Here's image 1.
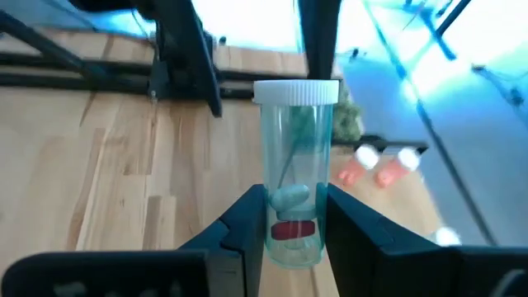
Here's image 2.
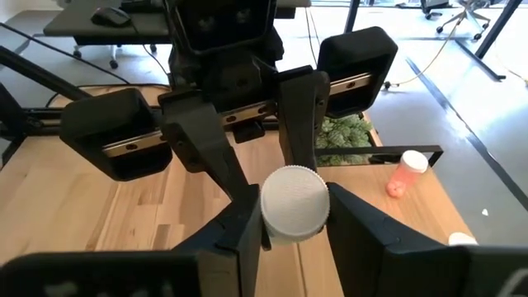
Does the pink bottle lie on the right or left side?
right
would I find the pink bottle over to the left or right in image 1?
right
